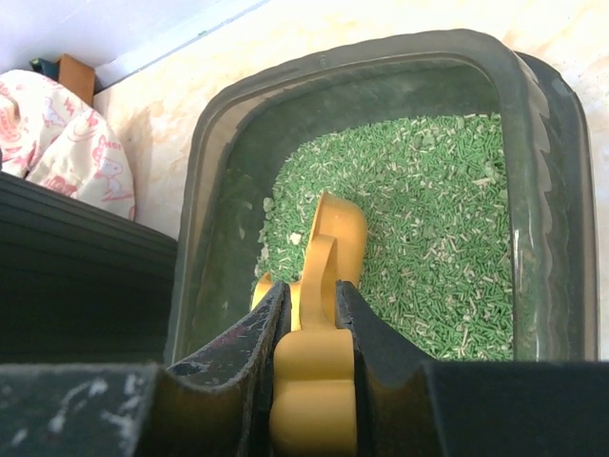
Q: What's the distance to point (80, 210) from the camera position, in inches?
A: The camera is 13.9 in from point (80, 210).
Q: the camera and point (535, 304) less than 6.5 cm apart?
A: no
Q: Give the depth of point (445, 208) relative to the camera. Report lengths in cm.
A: Depth: 27.2 cm.
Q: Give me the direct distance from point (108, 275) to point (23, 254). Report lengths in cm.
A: I'd say 6.7 cm.
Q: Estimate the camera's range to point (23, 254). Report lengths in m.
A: The camera is 0.286 m from point (23, 254).
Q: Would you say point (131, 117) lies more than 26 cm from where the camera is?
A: yes
